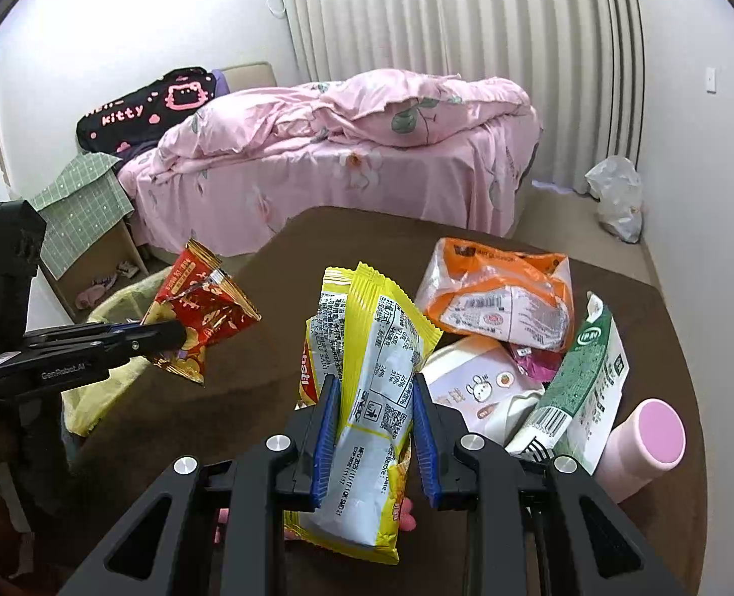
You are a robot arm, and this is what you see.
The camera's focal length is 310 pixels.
I want to know how far pixel (608, 233) is from the camera. Don't use digits.
one hundred twenty-eight centimetres
Pixel (622, 407) vs pixel (341, 232), which is nearer the lens?
pixel (622, 407)
Give me the depth of pixel (310, 393). Don't use digits.
twelve centimetres
Are the camera and pixel (545, 166) separated by more than 300 centimetres? Yes or no?
no
